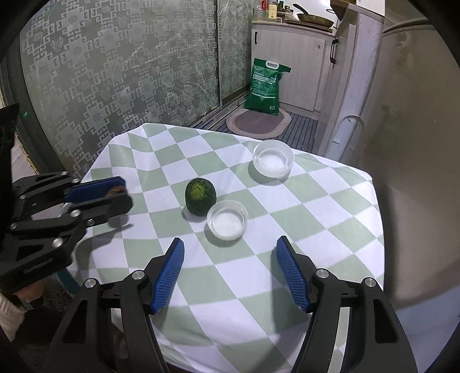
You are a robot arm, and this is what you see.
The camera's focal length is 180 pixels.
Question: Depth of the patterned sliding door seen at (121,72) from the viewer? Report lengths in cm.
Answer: 38.4 cm

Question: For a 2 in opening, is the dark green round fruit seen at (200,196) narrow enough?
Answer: yes

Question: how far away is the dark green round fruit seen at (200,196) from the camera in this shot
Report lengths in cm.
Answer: 13.6 cm

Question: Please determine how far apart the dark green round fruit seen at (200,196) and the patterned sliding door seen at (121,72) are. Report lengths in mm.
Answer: 569 mm

